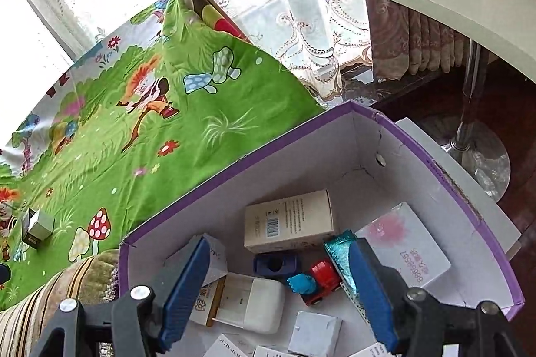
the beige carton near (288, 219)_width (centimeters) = 5.5
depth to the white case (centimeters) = 26.1
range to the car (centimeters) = 24.9
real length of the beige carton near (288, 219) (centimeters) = 9.5
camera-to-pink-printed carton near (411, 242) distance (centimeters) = 23.3
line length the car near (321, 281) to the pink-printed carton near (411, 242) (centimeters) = 9.7
